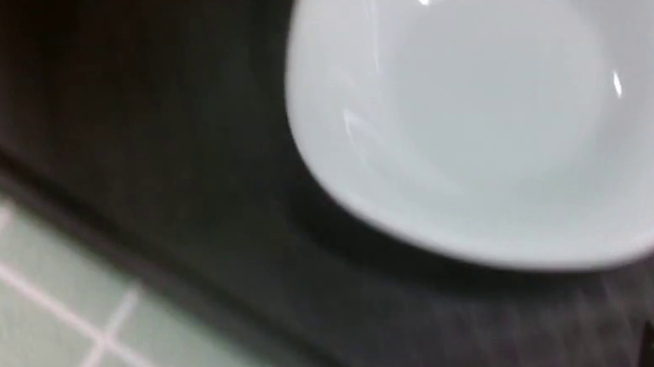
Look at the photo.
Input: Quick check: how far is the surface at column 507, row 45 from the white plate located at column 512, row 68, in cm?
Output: about 0.8 cm
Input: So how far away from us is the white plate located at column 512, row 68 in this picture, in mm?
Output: about 238 mm
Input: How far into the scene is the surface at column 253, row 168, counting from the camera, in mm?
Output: about 245 mm
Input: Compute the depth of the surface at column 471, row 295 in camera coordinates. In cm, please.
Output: about 22.5 cm
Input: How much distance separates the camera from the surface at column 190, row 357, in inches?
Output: about 9.1 in
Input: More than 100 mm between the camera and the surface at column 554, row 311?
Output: yes
